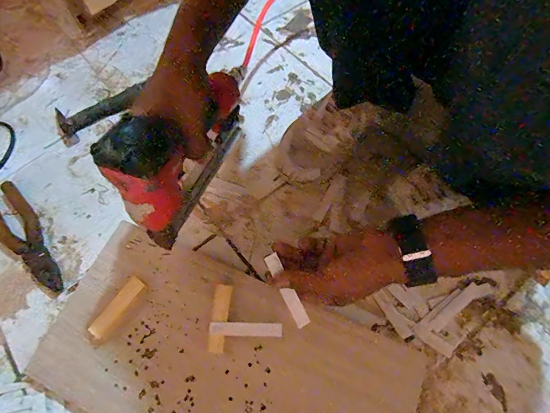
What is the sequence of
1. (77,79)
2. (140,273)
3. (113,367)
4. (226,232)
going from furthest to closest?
(77,79) → (226,232) → (140,273) → (113,367)

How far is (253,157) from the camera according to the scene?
517mm

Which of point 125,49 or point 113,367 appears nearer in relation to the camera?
point 113,367

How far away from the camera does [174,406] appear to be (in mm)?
362

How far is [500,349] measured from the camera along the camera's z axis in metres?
0.41

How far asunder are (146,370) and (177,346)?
0.04 m

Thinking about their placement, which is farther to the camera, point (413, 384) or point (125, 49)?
point (125, 49)

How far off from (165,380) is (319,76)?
0.52m

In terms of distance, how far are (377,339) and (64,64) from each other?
27.44 inches

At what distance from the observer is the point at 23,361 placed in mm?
394

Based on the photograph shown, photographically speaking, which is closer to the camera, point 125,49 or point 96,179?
point 96,179

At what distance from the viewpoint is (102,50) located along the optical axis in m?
0.62

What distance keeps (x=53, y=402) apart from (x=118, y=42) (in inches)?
23.74

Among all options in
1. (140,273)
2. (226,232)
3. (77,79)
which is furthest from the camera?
(77,79)

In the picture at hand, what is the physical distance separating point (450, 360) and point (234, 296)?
26.7 centimetres

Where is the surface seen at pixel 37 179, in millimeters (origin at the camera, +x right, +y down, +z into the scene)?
(-369, -42, 497)

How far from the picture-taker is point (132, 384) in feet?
1.21

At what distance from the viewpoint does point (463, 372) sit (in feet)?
1.32

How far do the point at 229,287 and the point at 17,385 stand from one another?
0.28m

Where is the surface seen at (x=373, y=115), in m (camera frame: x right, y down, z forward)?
(0.119, -0.111, 0.415)

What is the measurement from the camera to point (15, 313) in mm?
416

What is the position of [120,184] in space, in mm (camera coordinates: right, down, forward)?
(-135, -20, 285)

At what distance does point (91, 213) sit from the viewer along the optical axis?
0.48 meters
